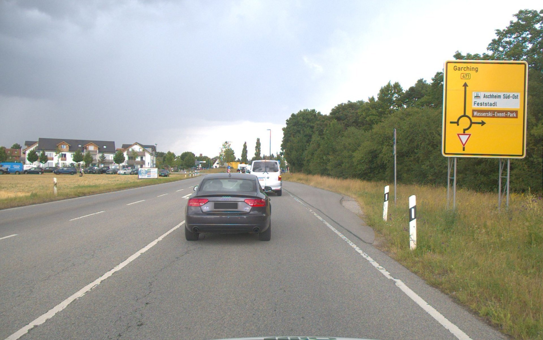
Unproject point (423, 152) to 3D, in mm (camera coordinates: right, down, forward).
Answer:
(11056, -1065, 34181)

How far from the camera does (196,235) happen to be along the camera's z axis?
942 centimetres

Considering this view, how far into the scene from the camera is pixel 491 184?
24.7 meters

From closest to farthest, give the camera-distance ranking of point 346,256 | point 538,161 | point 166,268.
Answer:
point 166,268, point 346,256, point 538,161

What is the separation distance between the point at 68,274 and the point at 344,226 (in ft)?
24.2

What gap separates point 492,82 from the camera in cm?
1444

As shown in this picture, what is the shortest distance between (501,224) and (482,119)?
4129 mm

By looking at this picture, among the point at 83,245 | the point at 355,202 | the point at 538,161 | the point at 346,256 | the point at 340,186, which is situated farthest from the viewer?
the point at 340,186

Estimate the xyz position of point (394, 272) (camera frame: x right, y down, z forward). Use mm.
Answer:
(1795, 1506, 6883)

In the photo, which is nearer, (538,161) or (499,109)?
(499,109)

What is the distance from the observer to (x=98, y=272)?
672 centimetres

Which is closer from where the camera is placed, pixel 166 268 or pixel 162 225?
pixel 166 268

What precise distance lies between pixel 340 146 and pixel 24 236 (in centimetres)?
4848

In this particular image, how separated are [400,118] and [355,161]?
6900 millimetres

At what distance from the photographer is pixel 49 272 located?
6761 mm

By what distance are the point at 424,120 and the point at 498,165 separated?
8.89 meters

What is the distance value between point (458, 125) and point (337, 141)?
1744 inches

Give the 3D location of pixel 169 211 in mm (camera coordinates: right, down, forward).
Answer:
(-3799, 1492, 16318)

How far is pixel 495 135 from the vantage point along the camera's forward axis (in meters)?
14.5

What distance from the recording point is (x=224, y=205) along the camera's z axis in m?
8.86

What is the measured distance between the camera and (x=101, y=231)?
11112mm

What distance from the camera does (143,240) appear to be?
31.5ft

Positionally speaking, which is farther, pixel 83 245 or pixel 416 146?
pixel 416 146
